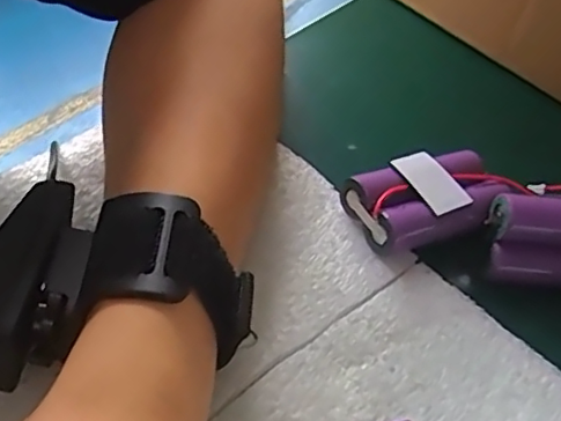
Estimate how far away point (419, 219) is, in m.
0.261
